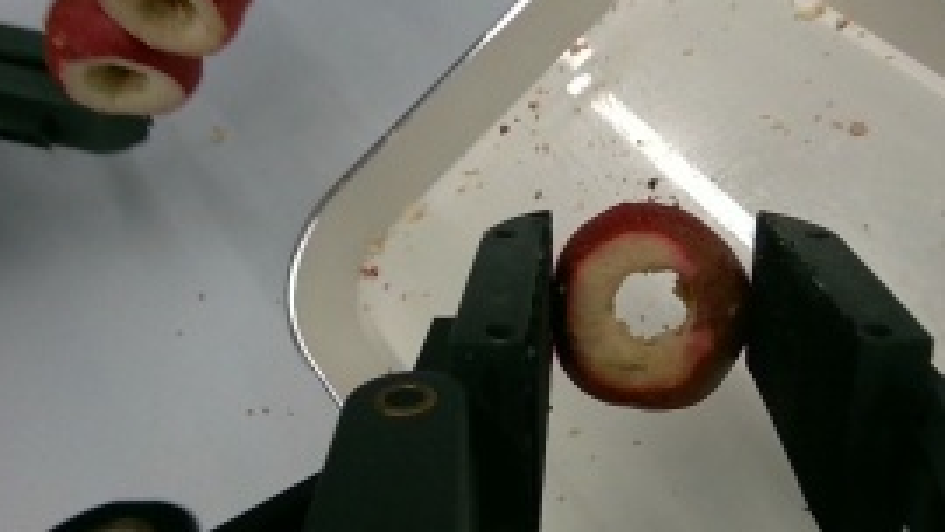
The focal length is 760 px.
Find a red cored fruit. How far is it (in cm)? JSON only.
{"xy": [656, 372], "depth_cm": 8.5}
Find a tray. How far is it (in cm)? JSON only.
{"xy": [729, 71], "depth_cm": 17.8}
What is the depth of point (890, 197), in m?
0.156
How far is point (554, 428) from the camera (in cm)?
16.3
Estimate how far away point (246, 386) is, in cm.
19.6
